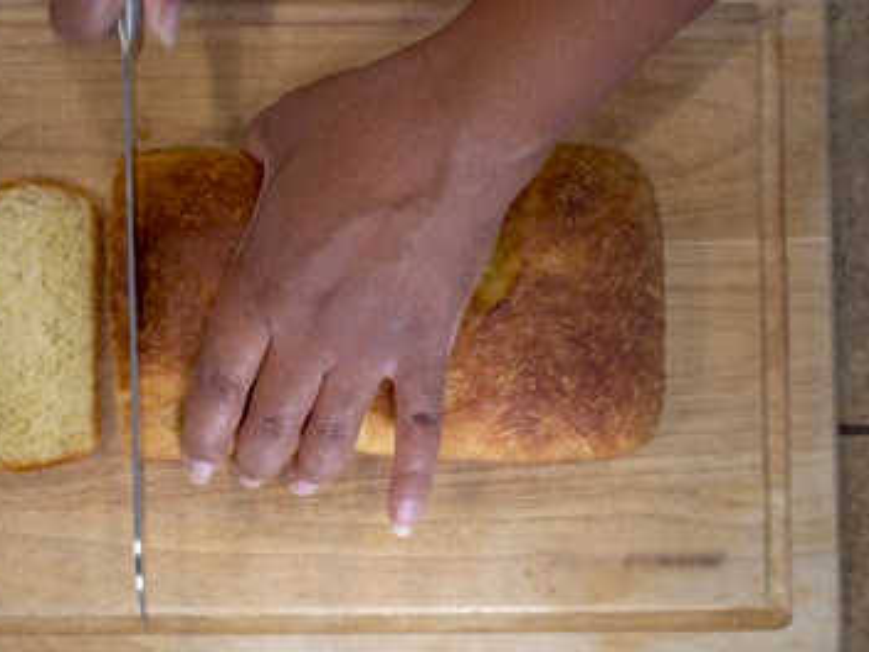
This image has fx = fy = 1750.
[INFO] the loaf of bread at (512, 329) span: 21 cm.
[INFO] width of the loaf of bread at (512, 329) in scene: 13 cm.
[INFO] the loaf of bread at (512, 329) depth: 66 cm.
